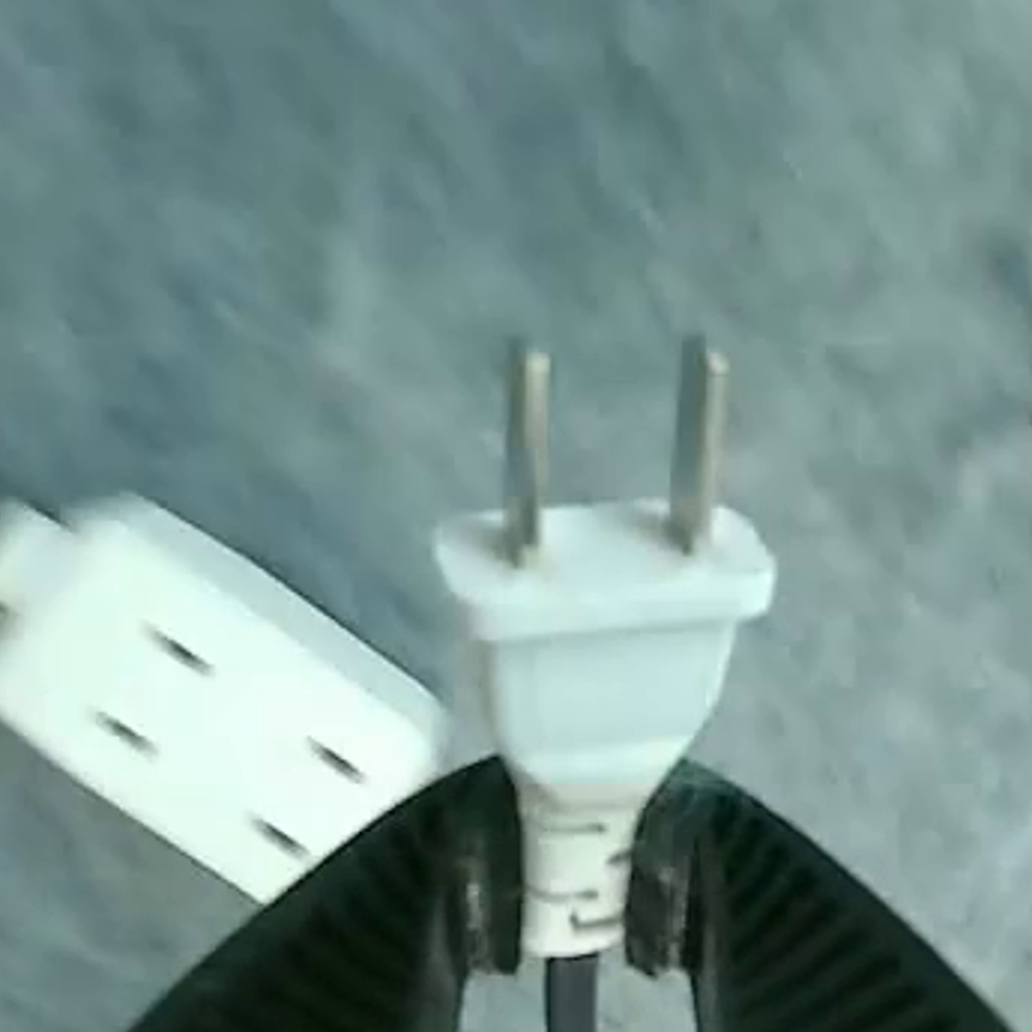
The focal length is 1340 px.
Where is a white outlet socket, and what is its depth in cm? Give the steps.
Pixel: (183, 695)
Edges: (105, 801), (261, 570)
Span in the image = sqrt((261 - 105)**2 + (801 - 570)**2) = 279 px
Real span ~ 3.2 cm
Depth = focal length * real span / span in the image = 1340 * 3.2 / 279 = 15.4 cm
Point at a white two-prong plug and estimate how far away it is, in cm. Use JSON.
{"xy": [593, 617], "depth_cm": 10.9}
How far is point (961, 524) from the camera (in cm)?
18.2
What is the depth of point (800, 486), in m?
0.179
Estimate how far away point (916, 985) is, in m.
0.097
